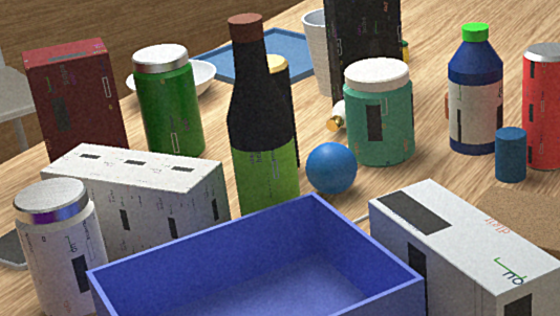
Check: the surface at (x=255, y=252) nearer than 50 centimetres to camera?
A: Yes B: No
B
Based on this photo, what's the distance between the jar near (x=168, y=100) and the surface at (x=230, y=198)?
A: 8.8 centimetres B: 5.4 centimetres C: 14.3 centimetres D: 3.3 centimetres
C
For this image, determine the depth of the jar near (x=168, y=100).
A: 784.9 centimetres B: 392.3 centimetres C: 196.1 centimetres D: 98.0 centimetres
D
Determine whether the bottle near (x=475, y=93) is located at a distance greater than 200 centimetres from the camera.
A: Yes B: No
B
